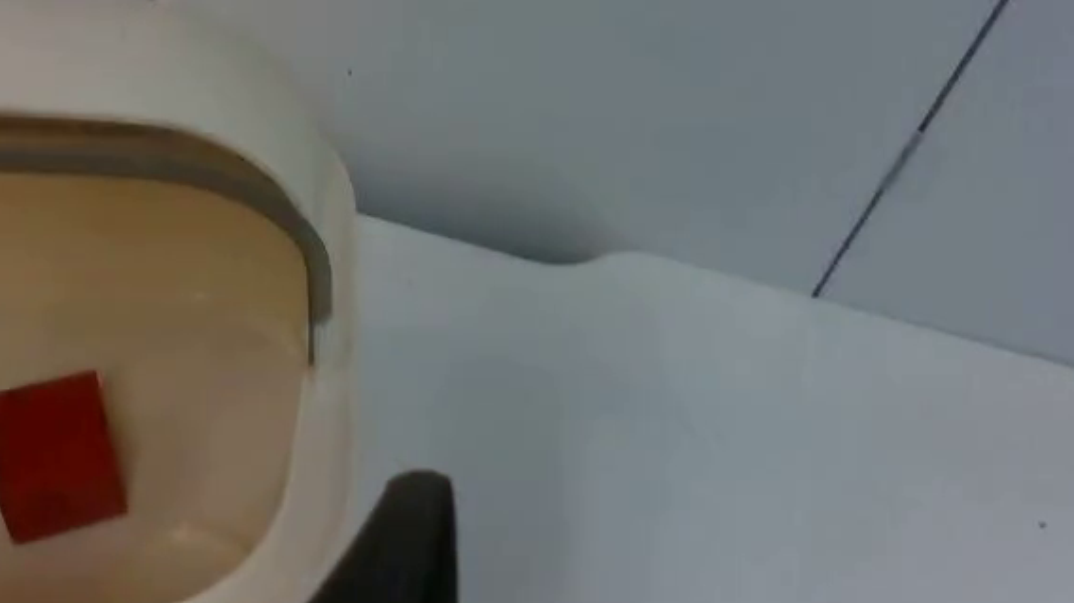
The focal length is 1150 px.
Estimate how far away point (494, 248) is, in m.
0.725
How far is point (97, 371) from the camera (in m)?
0.568
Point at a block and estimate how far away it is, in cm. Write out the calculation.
Position in the image: (51, 454)
Edge pixels: (35, 384), (70, 529)
Size in pixels = sqrt((70 - 35)^2 + (529 - 384)^2) = 149 px
True size: about 6.7 cm
Depth = focal length * true size / size in pixels = 1150 * 6.7 / 149 = 51.7 cm
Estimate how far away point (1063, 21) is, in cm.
52.4
